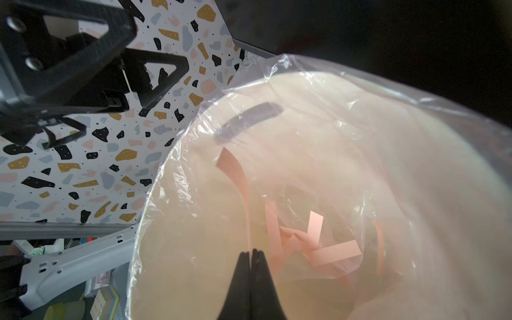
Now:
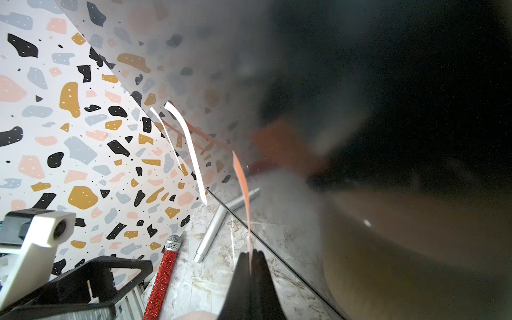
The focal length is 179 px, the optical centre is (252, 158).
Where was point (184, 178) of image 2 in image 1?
[205, 61]
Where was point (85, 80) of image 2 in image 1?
out of view
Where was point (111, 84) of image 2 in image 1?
out of view
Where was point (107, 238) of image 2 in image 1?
[139, 114]
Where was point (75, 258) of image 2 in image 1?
[115, 128]
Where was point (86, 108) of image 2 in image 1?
out of view
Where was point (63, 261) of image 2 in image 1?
[106, 129]
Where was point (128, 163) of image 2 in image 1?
[145, 31]
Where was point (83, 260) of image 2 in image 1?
[123, 132]
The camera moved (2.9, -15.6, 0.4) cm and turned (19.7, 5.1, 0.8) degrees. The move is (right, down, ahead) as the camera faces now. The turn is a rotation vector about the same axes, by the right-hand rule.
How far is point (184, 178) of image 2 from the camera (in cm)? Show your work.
In image 1: (205, 61)
Lens distortion: small, but non-square pixels can throw off triangulation
Depth by eye ~ 67.7 cm
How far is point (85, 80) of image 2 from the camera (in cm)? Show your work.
In image 1: out of view, so can't triangulate
Depth by eye ~ 43.9 cm
